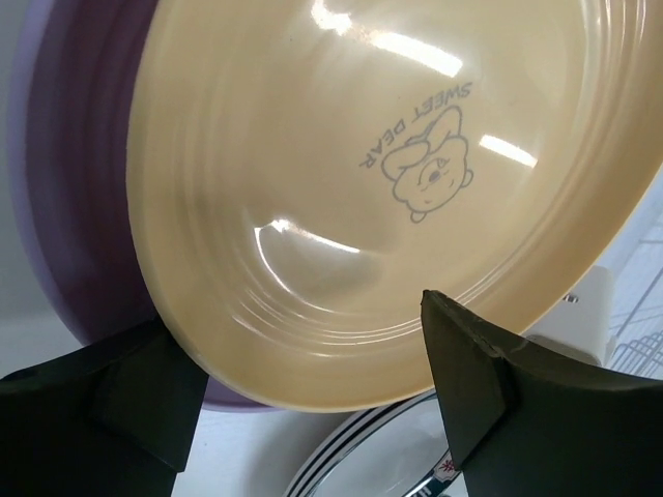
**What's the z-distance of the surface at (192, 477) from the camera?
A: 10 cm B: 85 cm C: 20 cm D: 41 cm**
C

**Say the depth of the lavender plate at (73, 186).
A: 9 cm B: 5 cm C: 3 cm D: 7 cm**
A

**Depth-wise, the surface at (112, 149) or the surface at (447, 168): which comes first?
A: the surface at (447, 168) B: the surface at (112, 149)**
B

